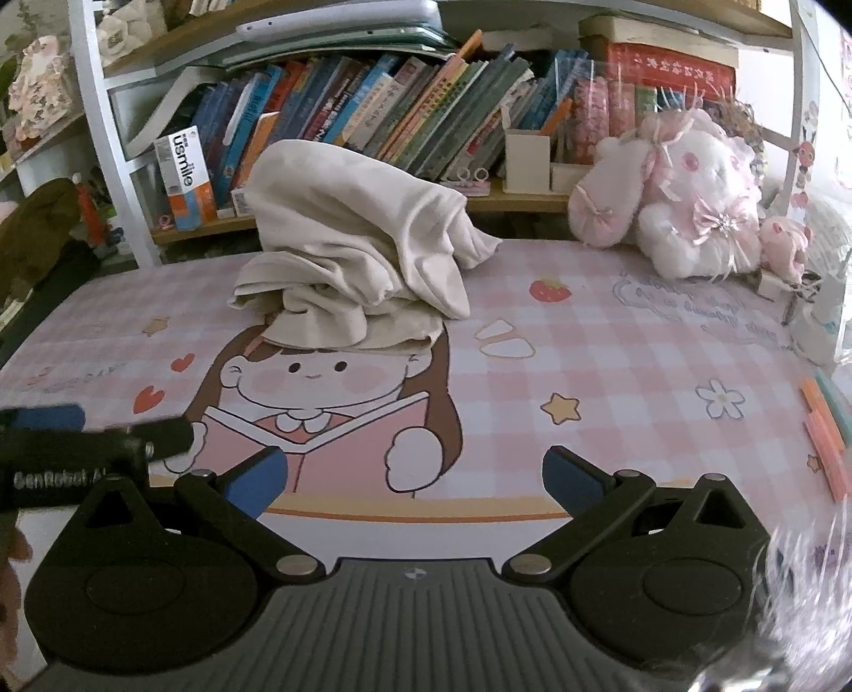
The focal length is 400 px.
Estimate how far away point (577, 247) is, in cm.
39.1
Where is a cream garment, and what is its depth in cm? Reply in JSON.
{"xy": [365, 246], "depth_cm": 26.4}
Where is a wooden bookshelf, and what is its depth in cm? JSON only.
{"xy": [501, 200], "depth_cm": 41.5}
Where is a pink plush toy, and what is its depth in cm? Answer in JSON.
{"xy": [676, 171], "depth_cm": 28.4}
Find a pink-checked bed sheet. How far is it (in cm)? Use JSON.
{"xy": [676, 382], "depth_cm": 23.4}
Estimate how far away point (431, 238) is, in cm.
26.2
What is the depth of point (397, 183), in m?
0.252
